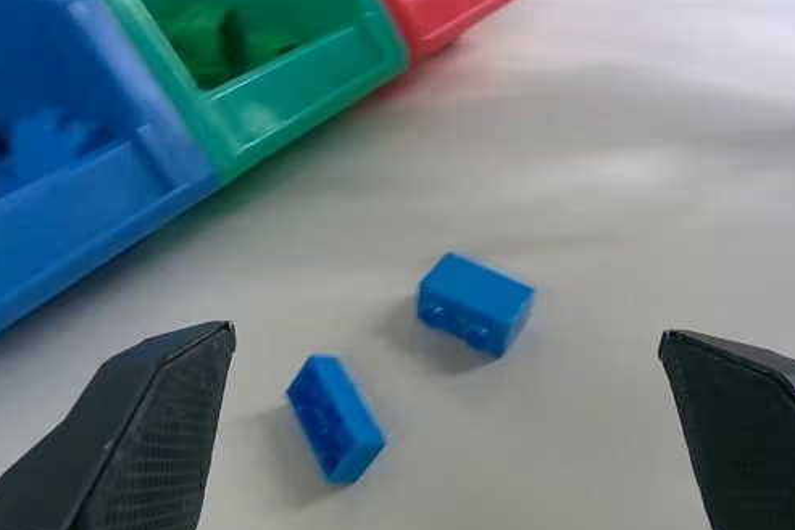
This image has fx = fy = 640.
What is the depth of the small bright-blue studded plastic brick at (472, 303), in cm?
19.6
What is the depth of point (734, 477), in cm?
8.0
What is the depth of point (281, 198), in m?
0.25
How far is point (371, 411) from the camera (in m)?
0.17
